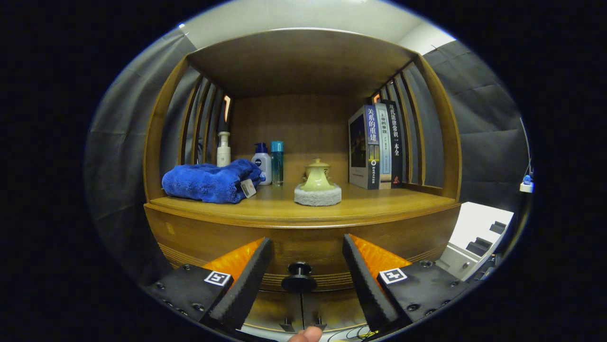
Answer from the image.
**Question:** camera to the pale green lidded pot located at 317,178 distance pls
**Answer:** approximately 25.4 centimetres

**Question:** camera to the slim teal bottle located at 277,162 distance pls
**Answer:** approximately 46.1 centimetres

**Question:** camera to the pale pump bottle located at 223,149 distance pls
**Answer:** approximately 43.7 centimetres

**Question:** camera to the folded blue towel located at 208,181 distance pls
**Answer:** approximately 21.5 centimetres

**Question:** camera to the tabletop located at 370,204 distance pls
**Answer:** approximately 22.9 centimetres

